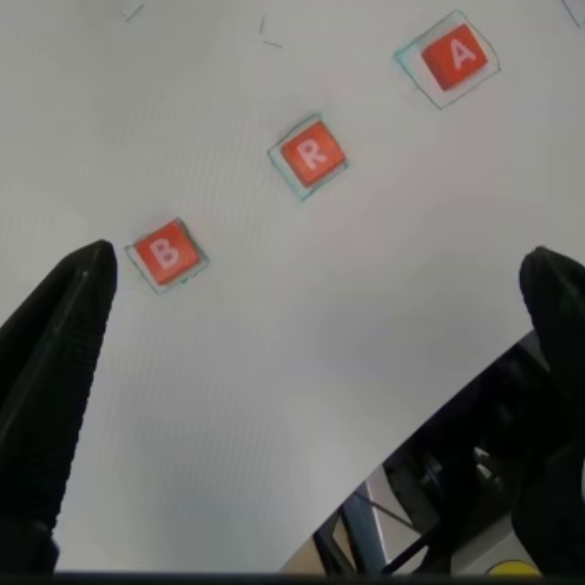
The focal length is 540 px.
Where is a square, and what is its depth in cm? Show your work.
Location: (452, 50)
Opposite edges: (415, 84), (481, 37)
Apparent span = sqrt((481 - 415)**2 + (84 - 37)**2) = 81 px
Physical span ~ 4.9 cm
Distance from the camera = focal length * physical span / apparent span = 540 * 4.9 / 81 = 32.7 cm
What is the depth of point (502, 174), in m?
0.364
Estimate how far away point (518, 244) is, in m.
0.367
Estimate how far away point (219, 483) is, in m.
0.348
